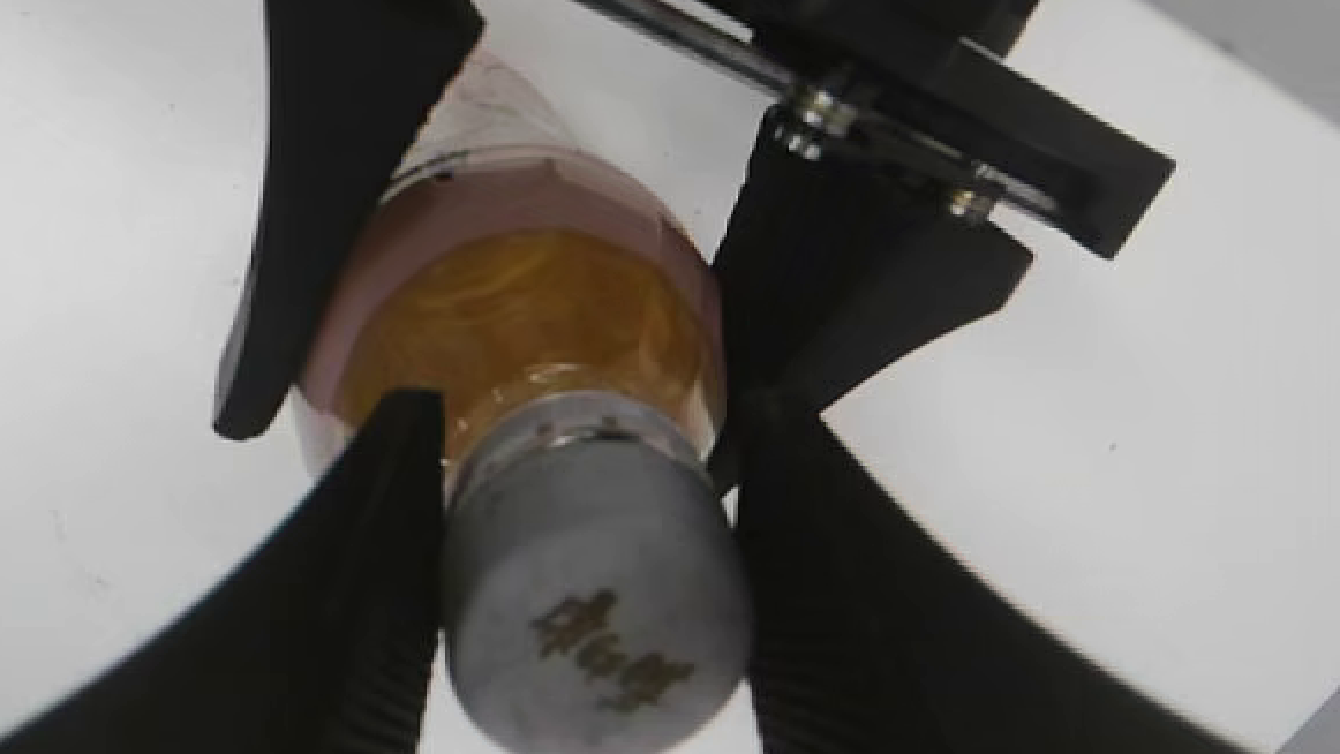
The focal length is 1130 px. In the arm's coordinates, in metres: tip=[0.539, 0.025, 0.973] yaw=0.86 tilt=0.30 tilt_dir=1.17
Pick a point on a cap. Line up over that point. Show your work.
Cap: at (598, 612)
Going straight down, the gripper lands at: (596, 482)
Offset right in the image ≈ -0.007 m
Offset up in the image ≈ -0.002 m
Image right, in the arm's axes = (cos(yaw), sin(yaw)) = (cos(0.86), sin(0.86)) = (0.652, 0.758)
Image up, in the arm's axes = (-sin(yaw), cos(yaw)) = (-0.758, 0.652)
Move = offset right × image right + offset up × image up = -0.007 × (0.652, 0.758) + (-0.002) × (-0.758, 0.652) = (-0.003, -0.007) m
Goal = tip + move = (0.539, 0.025) + (-0.003, -0.007) = (0.536, 0.018) m
Distance to move = √((-0.003)² + (-0.007)²) = 0.008 m
Lined up before moving (within 0.02 m)? 0.008 < 0.02, so yes
